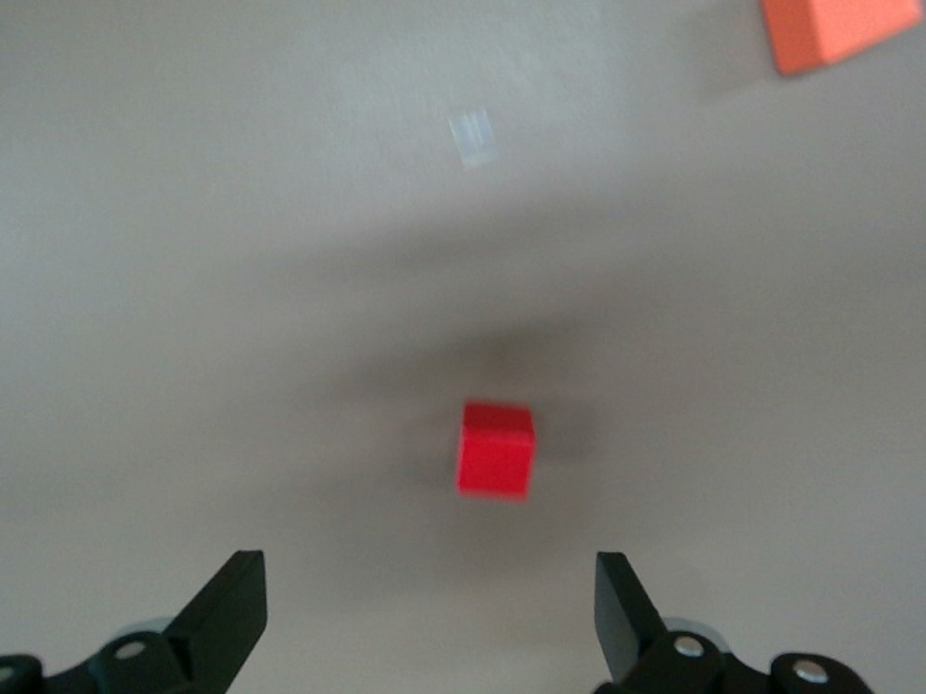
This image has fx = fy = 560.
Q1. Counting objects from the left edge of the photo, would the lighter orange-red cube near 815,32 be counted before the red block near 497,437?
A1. No

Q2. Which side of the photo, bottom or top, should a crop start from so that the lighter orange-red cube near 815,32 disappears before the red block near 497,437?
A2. Top

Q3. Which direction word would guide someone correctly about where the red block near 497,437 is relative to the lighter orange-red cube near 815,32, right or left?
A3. Left

